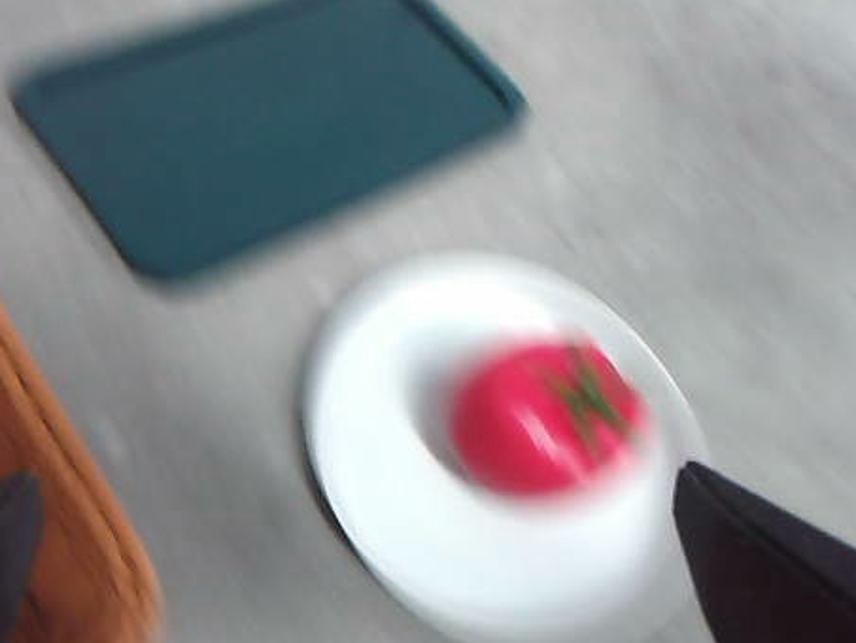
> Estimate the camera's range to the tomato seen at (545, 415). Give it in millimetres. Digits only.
355
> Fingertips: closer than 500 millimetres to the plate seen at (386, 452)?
yes
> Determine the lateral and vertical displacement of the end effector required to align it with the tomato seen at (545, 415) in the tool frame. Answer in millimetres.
75 to the right, 104 down
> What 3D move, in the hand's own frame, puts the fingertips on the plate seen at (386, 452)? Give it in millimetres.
10 to the right, 138 down, 234 forward
